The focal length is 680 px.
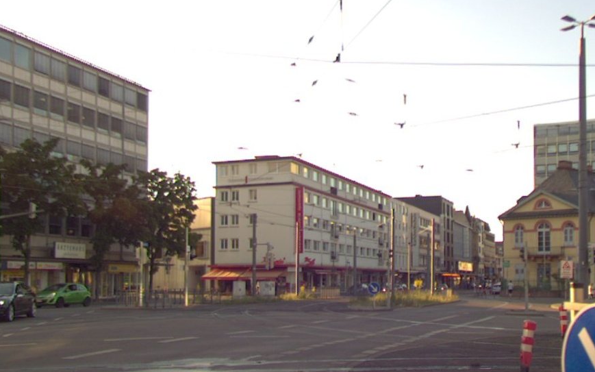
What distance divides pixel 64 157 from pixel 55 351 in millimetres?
46465

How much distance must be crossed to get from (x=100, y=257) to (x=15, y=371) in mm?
43965

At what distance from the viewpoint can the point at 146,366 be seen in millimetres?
11318

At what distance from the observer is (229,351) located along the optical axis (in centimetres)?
1343

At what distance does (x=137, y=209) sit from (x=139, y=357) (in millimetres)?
43406

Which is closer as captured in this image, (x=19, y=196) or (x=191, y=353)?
(x=191, y=353)

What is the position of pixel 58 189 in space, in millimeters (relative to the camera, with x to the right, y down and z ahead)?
(-16717, 331, 49071)

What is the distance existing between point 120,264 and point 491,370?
184 ft

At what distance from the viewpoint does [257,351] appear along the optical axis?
44.4 ft

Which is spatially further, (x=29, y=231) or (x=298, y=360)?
(x=29, y=231)

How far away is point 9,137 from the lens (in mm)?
52491

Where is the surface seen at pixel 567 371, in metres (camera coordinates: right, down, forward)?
(4.09, 2.71, 9.94)

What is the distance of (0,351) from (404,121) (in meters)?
10.5

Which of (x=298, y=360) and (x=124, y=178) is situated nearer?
(x=298, y=360)

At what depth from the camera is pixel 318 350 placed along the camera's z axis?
13.8 m

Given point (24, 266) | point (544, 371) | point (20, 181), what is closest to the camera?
point (544, 371)

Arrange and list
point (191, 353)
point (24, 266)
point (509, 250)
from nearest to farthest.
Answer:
1. point (191, 353)
2. point (24, 266)
3. point (509, 250)

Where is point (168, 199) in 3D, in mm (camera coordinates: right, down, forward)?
(-11334, 1203, 61441)

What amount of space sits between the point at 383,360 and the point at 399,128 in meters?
6.77

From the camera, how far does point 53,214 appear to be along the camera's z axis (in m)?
50.5

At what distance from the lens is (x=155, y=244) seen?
59483mm

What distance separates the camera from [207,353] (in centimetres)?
1310

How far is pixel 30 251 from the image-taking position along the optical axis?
53289 mm
